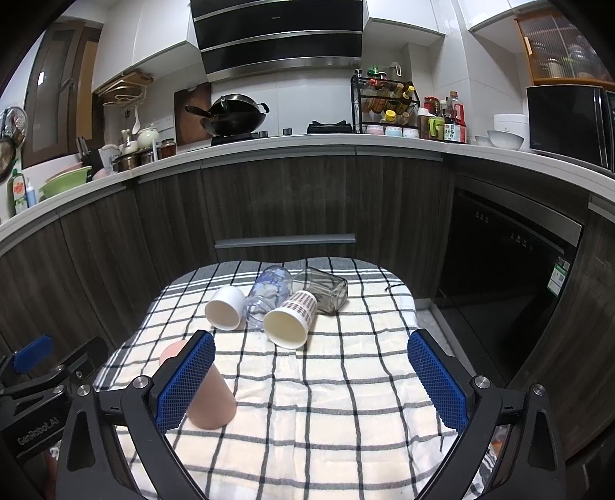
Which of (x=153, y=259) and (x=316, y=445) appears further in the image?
(x=153, y=259)

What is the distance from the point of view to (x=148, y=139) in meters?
1.046

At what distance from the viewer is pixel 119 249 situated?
0.762 metres

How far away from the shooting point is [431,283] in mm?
1038

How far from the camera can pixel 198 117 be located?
1142 millimetres

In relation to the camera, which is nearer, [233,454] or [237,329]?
[233,454]

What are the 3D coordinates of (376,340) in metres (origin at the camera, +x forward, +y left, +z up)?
(0.369, -0.109, -0.126)

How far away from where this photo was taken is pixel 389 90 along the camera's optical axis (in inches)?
36.52

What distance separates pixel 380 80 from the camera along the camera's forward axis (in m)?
0.874

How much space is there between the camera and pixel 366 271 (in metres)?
0.572

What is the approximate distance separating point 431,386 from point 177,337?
17.23 inches

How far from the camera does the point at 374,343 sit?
366mm

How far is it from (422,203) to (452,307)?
0.457 metres

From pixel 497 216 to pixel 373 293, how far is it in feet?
1.566

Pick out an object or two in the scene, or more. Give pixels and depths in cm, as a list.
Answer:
- cloth (327, 423): 24.5 cm
- pink cup (213, 400): 22.0 cm

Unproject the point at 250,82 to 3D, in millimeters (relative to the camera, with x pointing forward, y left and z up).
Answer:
(1073, 360, 1092)

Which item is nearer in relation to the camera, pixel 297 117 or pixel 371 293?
pixel 371 293

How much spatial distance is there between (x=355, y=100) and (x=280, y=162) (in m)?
0.727
